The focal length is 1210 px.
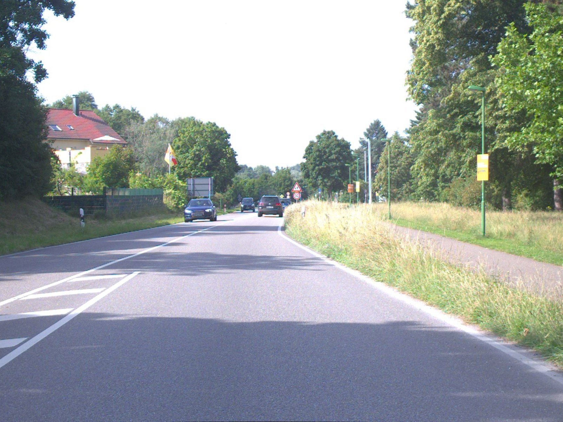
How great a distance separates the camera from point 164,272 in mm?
22373

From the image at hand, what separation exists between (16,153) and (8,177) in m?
1.36

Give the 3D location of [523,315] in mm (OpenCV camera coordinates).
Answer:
(2616, 1130, 13094)

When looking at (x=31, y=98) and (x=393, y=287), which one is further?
(x=31, y=98)

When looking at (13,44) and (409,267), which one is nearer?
(409,267)

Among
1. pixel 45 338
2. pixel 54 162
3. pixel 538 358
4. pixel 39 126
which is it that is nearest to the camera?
pixel 538 358

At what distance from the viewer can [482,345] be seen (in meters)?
12.4

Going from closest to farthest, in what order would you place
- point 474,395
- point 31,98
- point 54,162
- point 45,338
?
point 474,395 < point 45,338 < point 31,98 < point 54,162

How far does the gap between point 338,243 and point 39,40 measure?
2095 cm

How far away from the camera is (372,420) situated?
26.9ft

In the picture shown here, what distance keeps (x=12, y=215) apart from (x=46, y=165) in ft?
19.0

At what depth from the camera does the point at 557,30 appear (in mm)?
42635

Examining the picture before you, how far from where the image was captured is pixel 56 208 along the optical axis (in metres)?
55.7

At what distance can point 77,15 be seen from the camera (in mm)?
48707

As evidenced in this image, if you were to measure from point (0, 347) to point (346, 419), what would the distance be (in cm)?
473

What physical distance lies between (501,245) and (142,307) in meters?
19.8

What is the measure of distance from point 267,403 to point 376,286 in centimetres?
1167

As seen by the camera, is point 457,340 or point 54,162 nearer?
point 457,340

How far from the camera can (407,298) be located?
17.9m

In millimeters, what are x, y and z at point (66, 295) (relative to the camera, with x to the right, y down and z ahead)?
(-3132, 1224, 17506)

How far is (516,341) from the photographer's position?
12.7m

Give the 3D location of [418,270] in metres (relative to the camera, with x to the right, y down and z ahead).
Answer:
(2.17, 0.94, 19.17)

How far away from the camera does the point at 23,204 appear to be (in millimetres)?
51195
